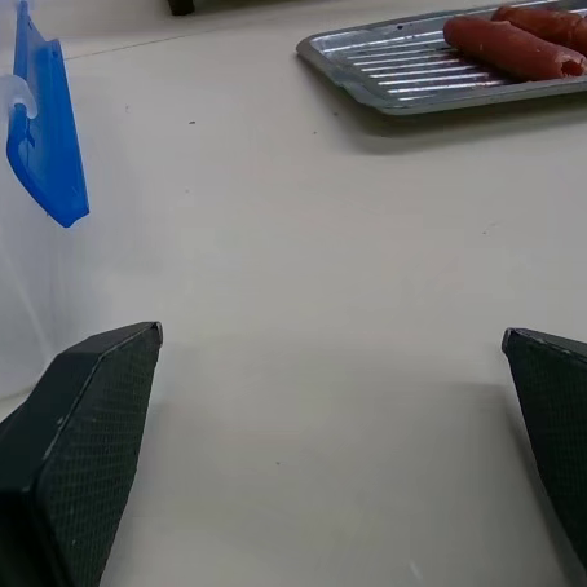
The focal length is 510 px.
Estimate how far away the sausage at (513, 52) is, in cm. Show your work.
Physical size ≈ 1.9 cm
Edges: (505, 72), (523, 30)
Size in pixels = √((523 − 505)² + (72 − 30)²) = 46 px
Depth = focal length × physical size / size in pixels = 510 × 1.9 / 46 = 21.1 cm
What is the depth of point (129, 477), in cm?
8.6
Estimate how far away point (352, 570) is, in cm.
8.2
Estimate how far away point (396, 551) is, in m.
0.084
